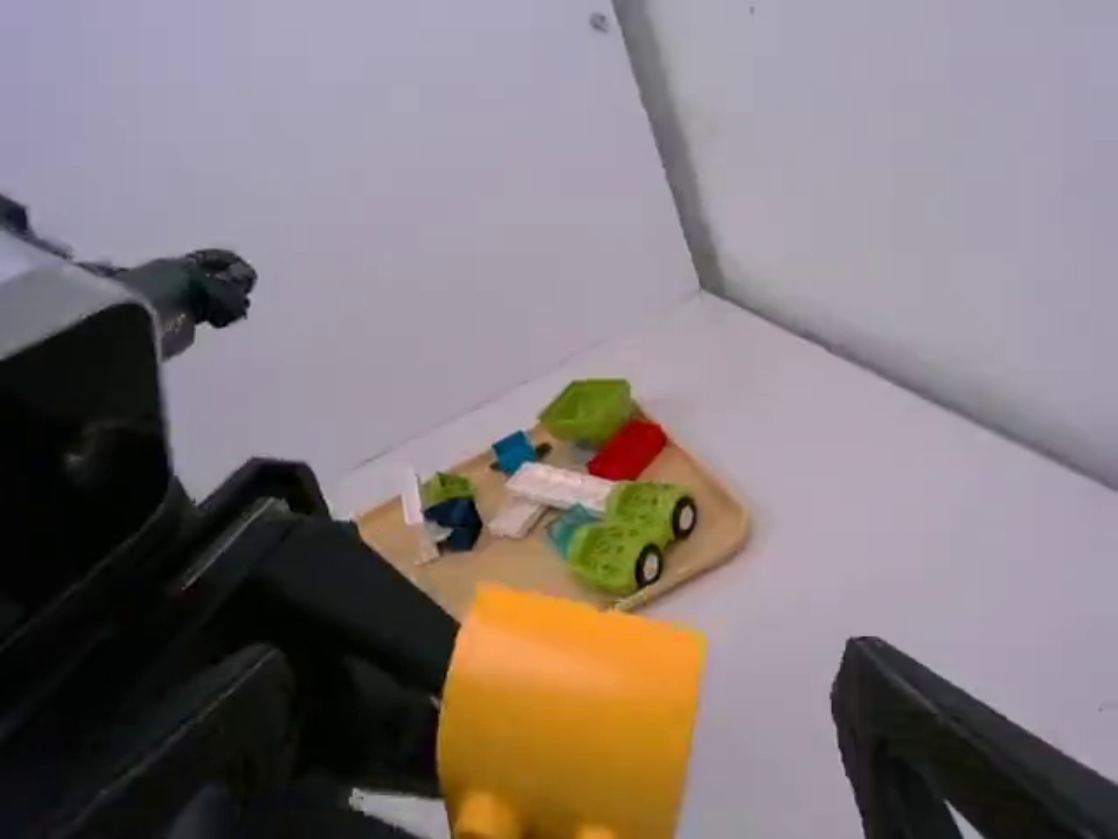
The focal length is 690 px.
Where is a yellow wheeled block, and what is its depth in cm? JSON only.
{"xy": [568, 698], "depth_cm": 8.4}
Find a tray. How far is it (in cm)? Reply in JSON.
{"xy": [521, 563], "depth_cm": 52.3}
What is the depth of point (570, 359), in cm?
80.3
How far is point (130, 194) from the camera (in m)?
0.619
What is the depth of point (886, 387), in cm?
54.0
